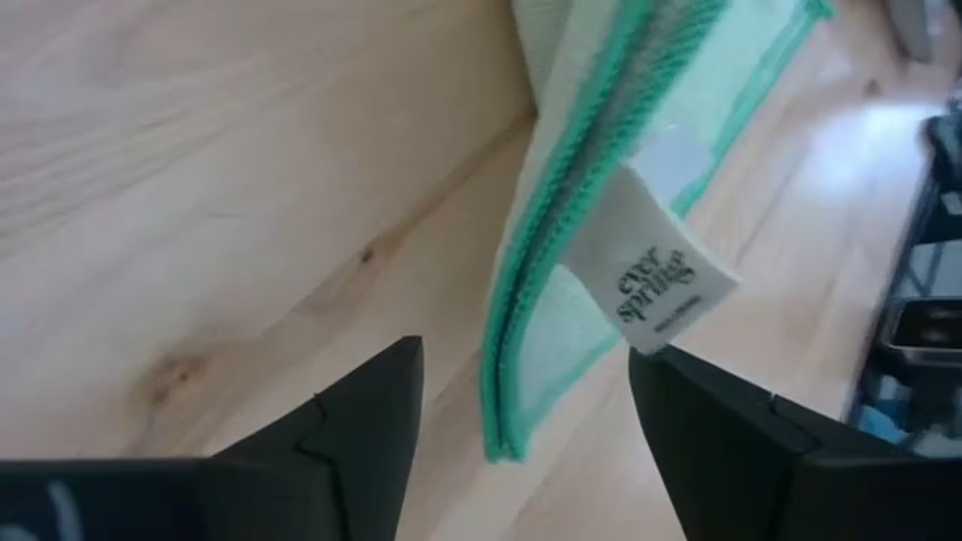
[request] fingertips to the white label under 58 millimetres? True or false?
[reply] true
